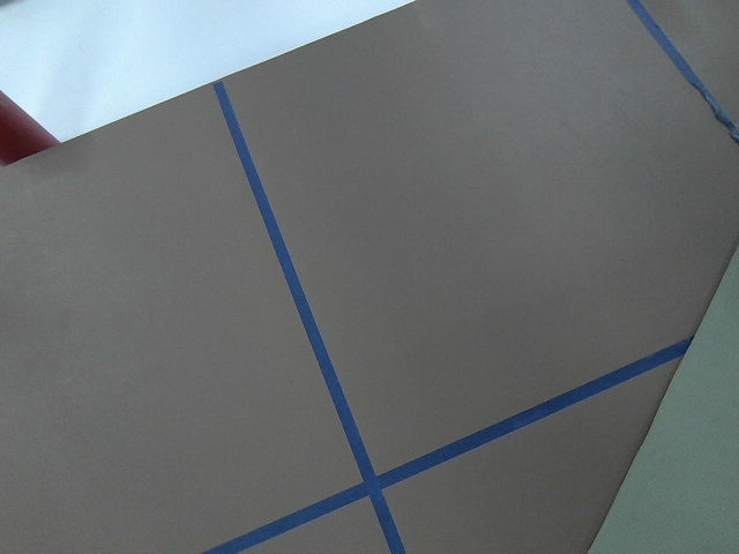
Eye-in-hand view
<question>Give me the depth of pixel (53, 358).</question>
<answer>Pixel (53, 358) sits 0.458 meters from the camera.</answer>
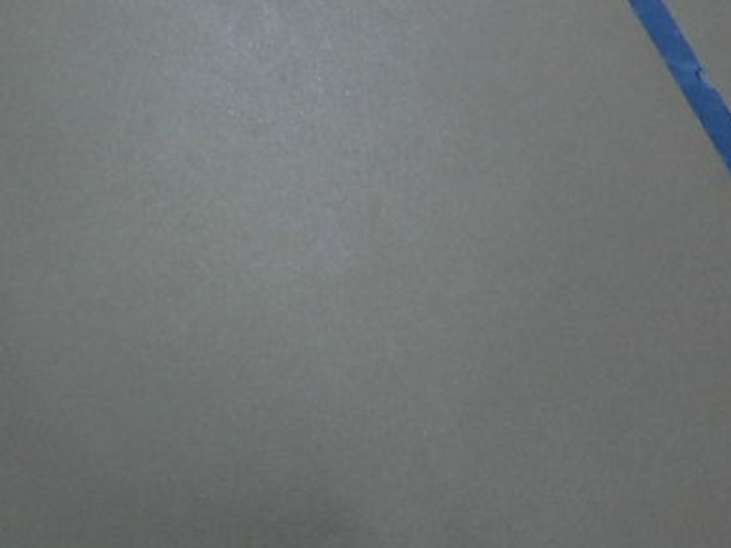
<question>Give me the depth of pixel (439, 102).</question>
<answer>Pixel (439, 102) sits 0.255 meters from the camera.</answer>
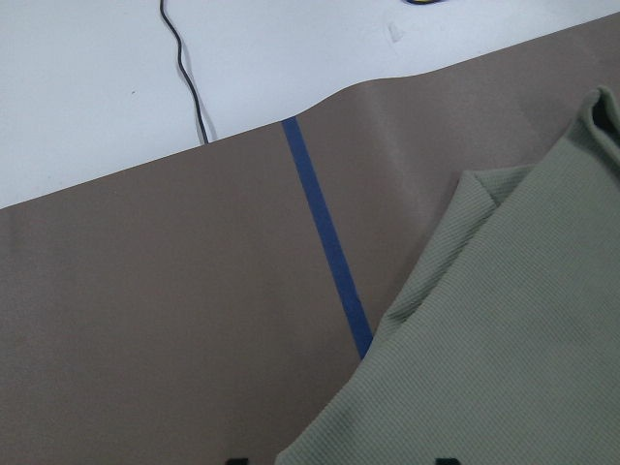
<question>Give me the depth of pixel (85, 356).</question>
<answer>Pixel (85, 356) sits 0.257 meters from the camera.</answer>
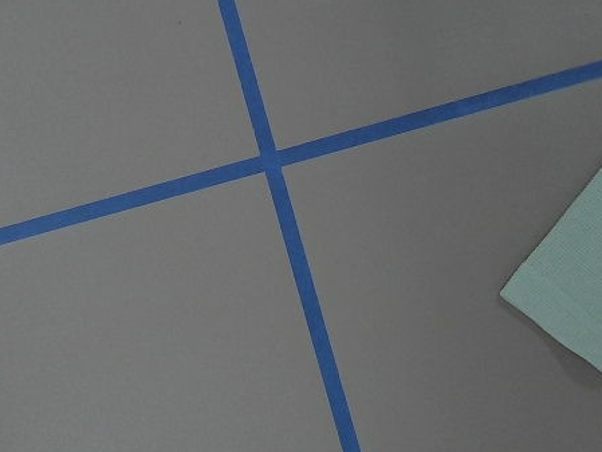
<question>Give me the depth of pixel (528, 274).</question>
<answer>Pixel (528, 274) sits 0.379 meters from the camera.</answer>
